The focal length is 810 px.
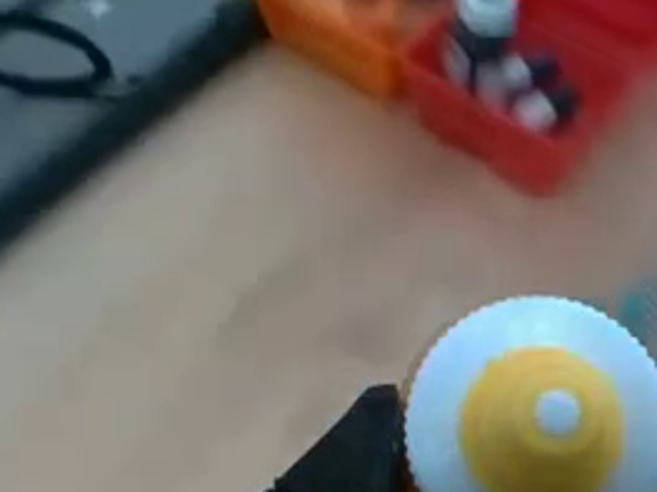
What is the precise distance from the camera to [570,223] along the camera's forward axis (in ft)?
1.433

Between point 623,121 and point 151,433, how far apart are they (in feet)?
1.064

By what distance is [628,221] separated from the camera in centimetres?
43.6

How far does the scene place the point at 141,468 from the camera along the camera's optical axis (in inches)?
14.48

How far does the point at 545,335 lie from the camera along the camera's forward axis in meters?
0.080

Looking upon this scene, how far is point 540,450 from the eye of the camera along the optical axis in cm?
7.2

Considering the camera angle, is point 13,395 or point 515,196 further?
point 515,196

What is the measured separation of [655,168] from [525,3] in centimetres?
14.2

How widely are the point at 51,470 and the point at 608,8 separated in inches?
15.88

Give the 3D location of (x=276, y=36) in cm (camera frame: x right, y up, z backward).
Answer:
(-3.0, 12.9, -51.3)

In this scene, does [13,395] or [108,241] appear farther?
[108,241]

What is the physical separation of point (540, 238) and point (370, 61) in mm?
138

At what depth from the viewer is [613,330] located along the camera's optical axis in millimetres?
80

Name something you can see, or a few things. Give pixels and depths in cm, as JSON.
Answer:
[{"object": "small orange bottle", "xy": [538, 430], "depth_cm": 7.2}]

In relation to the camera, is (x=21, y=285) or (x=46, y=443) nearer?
(x=46, y=443)

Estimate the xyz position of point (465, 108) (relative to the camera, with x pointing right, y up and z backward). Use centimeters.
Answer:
(7.4, 7.3, -43.0)

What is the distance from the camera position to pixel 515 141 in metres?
0.422

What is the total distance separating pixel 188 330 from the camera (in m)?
0.407
